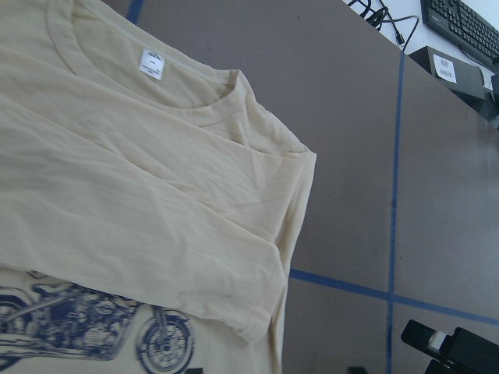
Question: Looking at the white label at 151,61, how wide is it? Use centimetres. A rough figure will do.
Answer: Best guess: 2 cm.

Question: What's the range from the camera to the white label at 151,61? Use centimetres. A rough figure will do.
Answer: It's about 34 cm away.

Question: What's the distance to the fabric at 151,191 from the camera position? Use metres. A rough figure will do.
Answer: 0.32 m or so.

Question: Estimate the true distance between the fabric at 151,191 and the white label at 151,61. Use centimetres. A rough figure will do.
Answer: Just about 12 cm.

